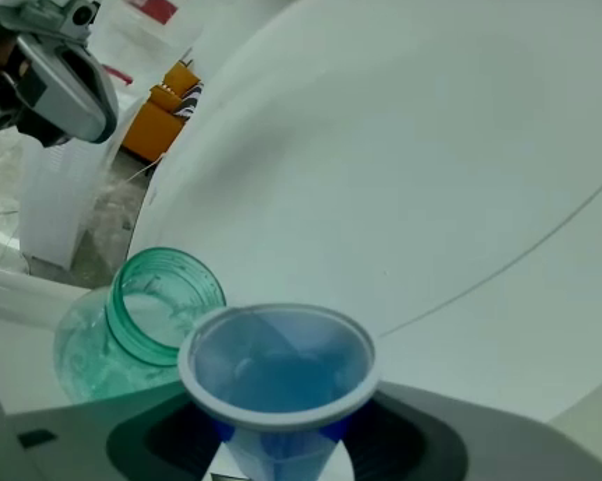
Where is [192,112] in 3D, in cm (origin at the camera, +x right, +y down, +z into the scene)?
(-78.2, -98.6, 136.7)

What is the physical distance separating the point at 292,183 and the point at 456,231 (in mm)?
190

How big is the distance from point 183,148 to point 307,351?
112.5 centimetres

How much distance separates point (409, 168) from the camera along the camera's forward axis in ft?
0.591

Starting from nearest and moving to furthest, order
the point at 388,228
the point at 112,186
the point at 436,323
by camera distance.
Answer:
1. the point at 436,323
2. the point at 388,228
3. the point at 112,186

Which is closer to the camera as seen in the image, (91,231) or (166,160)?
(91,231)

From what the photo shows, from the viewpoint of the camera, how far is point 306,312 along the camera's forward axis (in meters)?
0.097

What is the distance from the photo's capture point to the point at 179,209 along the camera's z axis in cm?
54.2

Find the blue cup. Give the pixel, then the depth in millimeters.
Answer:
(277,372), 95 millimeters

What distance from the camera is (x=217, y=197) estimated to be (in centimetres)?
39.7

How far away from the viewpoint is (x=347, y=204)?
204 mm

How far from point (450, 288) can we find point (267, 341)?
12.2 cm

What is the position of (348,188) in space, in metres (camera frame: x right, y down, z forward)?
(0.048, -0.053, 0.212)

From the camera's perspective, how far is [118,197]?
1071 mm

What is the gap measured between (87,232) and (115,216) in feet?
0.677

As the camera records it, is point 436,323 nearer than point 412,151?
Yes

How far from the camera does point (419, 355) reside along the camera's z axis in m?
0.116

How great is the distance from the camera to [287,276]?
0.211m
